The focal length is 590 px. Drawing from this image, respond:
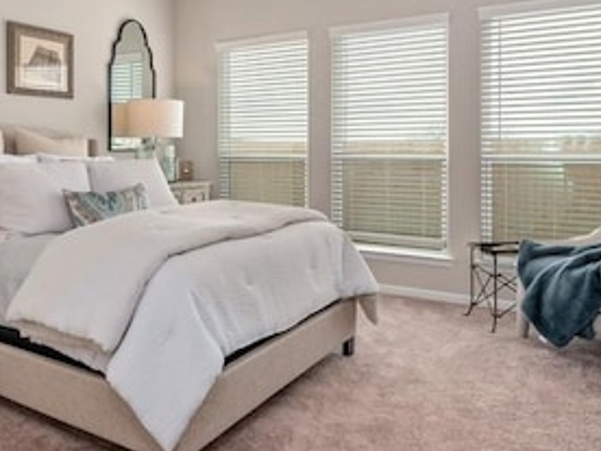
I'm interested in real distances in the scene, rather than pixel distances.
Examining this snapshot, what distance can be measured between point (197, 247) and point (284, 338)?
635 mm

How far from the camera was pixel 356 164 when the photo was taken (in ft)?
16.0

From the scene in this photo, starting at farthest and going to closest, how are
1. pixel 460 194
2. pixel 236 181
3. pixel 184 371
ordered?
pixel 236 181
pixel 460 194
pixel 184 371

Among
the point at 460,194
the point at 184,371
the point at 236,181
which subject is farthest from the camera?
the point at 236,181

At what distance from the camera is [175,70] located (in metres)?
5.39

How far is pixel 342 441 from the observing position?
2.43 metres

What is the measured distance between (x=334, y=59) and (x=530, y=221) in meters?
1.84

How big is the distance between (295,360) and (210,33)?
347 cm

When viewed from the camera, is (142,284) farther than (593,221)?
No

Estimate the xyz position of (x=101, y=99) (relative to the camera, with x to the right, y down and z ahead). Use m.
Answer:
(-1.63, -1.03, 4.53)

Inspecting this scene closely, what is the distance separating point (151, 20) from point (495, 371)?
3.84 meters

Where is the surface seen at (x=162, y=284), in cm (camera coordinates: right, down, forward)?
(-49, 20, 202)

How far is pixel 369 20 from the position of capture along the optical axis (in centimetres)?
455

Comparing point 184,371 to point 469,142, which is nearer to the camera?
point 184,371

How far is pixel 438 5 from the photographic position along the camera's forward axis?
4.33 metres

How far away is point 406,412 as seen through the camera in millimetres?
2723

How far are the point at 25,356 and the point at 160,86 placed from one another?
3.43 m

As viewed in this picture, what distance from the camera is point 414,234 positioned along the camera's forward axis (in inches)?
186

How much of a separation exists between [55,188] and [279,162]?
246 centimetres

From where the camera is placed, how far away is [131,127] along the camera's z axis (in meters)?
4.43

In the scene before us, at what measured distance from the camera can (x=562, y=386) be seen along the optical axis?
3.09 m

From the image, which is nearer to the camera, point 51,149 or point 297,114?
point 51,149

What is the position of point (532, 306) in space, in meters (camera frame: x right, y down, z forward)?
(1.14, 0.38, 3.34)
